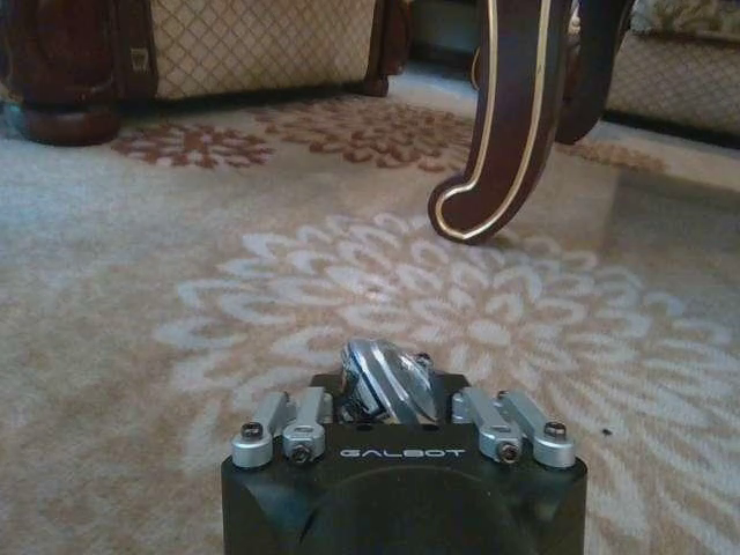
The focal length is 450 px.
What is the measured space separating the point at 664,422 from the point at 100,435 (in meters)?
0.322

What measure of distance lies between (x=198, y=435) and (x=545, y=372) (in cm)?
22.2

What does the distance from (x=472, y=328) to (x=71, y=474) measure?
0.259 metres

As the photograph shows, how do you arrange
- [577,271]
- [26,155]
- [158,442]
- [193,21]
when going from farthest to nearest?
[193,21]
[26,155]
[577,271]
[158,442]

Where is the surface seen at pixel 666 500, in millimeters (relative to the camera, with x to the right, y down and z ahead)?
(155, 113, 231)

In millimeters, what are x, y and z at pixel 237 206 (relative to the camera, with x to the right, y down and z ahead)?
(-135, -79, 480)

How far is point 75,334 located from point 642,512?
0.331 metres

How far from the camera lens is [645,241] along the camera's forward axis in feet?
1.809

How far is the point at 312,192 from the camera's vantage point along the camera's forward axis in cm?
54.4

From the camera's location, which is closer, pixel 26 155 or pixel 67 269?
pixel 67 269

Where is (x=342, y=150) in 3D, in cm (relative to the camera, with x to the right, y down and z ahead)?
(-3.6, -20.8, 72.0)

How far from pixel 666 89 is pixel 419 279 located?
1328 millimetres

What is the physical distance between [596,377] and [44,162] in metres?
0.599

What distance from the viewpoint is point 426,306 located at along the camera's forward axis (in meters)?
0.358

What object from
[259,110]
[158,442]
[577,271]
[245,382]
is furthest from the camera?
[259,110]

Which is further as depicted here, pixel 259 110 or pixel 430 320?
pixel 259 110

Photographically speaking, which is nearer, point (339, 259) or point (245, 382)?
point (245, 382)

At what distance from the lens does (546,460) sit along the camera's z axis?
0.401 feet

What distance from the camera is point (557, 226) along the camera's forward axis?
55.4cm

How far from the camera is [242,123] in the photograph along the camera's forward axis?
30.95 inches

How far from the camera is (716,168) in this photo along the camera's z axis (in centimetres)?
101.3

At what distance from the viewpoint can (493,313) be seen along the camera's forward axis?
14.28 inches

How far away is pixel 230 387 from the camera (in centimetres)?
25.7
